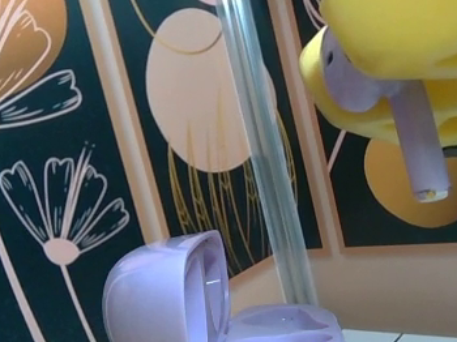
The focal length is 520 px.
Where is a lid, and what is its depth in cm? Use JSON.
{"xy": [166, 291], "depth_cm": 7.0}
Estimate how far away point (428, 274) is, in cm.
77.7
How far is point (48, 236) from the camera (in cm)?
57.8
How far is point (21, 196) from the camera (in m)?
0.556
